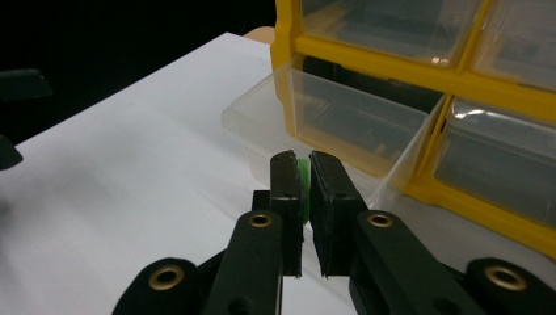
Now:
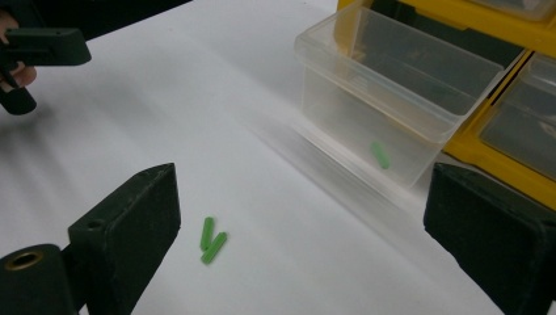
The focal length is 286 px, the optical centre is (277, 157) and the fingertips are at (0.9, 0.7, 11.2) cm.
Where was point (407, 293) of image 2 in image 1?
out of view
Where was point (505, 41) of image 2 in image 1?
[425, 88]
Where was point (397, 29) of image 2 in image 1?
[326, 86]
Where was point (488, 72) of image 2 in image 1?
[416, 118]
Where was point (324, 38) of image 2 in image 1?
[254, 107]
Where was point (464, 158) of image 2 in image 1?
[425, 199]
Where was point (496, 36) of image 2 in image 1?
[415, 83]
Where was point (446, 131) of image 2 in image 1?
[370, 197]
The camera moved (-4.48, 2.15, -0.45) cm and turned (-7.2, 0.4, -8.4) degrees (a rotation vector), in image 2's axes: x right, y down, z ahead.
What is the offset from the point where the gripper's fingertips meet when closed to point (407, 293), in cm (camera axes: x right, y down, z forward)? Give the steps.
Match in image 1: out of view, so can't triangulate
Estimated depth: about 19.2 cm
Right of the camera = (x - centre x) * depth / focal length = (407 - 277) * 19.2 / 286 = 8.7 cm
Down from the camera = (y - centre y) * depth / focal length = (293 - 157) * 19.2 / 286 = 9.1 cm
From the fingertips = (right, down, depth) - fingertips = (8.7, 9.1, 19.2) - (0.9, 0.7, 11.2) = (7.8, 8.4, 8.0) cm
If I closed now, would that point be between the fingertips? no
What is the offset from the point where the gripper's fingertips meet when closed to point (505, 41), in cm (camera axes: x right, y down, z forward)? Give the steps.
Match in image 1: (425, 88)
Lens distortion: small
Without the rotation = (425, 88) rotated by (7.2, -0.4, 8.4) degrees = (439, 72)
Parallax in x = 439 - 505 = -66 px
Pixels from centre = 439 - 277 = 162 px
Depth = (focal length * move right - pixels from centre * move ahead) / parallax = (286 * (-4.48) - 162 * (-0.45)) / (-66) = (-1281.28 - (-72.9)) / (-66) = -1208.38 / (-66) = 18.3 cm
Right of the camera: about 14.8 cm
Down from the camera: about -7.5 cm
From the fingertips = (right, down, depth) - fingertips = (14.8, -7.5, 18.3) - (0.9, 0.7, 11.2) = (13.9, -8.2, 7.1) cm
If I closed now, would that point be between the fingertips? no
